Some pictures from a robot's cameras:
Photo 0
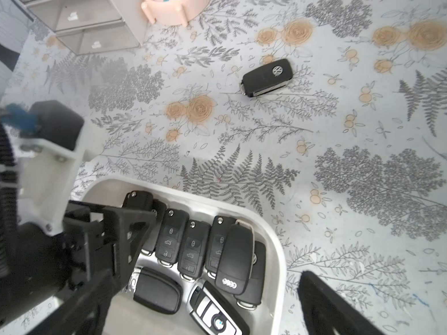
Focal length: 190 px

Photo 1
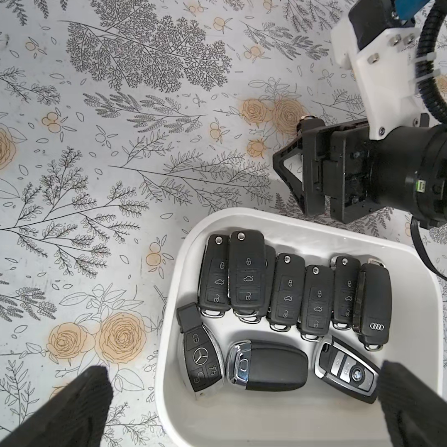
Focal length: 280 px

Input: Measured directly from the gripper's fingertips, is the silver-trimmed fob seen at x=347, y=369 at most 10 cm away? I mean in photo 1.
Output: nope
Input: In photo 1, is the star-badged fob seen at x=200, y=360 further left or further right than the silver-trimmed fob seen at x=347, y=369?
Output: left
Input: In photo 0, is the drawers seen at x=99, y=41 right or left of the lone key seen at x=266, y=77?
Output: left
